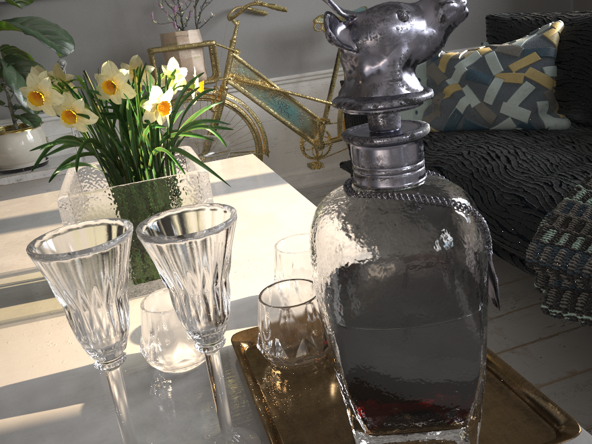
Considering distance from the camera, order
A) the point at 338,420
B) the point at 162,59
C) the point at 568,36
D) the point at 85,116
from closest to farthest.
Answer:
the point at 338,420
the point at 85,116
the point at 568,36
the point at 162,59

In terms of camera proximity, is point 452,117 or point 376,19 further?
point 452,117

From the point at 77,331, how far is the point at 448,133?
1816 millimetres

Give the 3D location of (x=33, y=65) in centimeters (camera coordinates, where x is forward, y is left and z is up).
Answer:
(242, 107, 64)

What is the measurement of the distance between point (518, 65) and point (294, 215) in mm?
1222

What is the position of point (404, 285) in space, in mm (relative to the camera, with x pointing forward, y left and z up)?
(438, -79, -46)

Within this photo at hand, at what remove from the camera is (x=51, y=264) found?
1.50 ft

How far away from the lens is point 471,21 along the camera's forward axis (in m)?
3.21

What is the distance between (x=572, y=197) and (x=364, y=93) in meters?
1.07

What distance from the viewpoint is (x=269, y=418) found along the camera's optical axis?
0.58 m

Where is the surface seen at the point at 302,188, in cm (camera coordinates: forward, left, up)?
(317, -4, 18)

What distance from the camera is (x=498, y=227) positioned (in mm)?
1540

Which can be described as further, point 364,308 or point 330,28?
point 364,308

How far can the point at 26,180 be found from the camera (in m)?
2.52

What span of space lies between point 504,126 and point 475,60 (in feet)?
0.86

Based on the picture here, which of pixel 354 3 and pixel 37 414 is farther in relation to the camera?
pixel 354 3

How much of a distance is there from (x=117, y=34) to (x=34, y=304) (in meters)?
2.09

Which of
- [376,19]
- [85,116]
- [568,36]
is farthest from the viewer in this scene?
[568,36]

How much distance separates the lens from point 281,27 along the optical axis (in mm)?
2927

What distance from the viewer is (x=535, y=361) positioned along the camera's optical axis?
147cm

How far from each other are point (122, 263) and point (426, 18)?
0.30 metres

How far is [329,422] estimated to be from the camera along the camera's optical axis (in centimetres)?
58

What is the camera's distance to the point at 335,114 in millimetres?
3137
